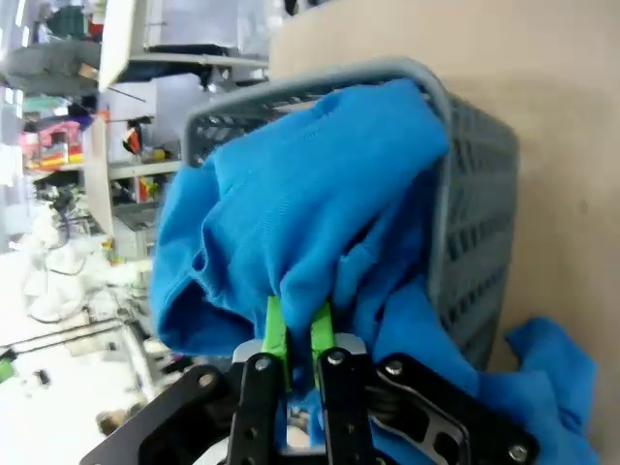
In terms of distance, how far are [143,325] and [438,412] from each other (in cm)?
200.3

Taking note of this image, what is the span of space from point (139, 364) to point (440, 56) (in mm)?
2067

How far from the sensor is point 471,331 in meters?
0.171

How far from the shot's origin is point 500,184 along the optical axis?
0.165m

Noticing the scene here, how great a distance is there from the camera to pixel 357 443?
0.073m

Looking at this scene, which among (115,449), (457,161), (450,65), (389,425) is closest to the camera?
(115,449)

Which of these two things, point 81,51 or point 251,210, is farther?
point 81,51

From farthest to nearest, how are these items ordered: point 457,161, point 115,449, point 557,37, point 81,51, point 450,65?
point 81,51 > point 450,65 > point 557,37 > point 457,161 > point 115,449

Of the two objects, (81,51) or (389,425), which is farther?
(81,51)

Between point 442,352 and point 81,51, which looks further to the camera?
point 81,51

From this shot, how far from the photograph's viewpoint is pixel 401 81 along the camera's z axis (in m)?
0.112

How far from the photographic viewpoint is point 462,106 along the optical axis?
4.61 inches

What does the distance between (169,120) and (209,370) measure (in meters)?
3.135

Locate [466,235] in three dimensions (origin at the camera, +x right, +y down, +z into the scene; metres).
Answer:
(0.064, -0.002, 0.136)

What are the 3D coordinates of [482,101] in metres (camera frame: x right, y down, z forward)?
(0.115, -0.093, 0.202)

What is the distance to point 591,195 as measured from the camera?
0.160 metres

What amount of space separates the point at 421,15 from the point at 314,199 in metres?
0.205

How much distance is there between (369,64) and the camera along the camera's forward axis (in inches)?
5.01

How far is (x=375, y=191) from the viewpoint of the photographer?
4.38 inches

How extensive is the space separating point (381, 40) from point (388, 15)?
23 mm

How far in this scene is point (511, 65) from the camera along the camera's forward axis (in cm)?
18.0

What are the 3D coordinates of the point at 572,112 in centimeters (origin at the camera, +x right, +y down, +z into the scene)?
(15.6, -7.6, 15.8)

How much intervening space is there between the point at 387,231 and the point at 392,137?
0.033 metres
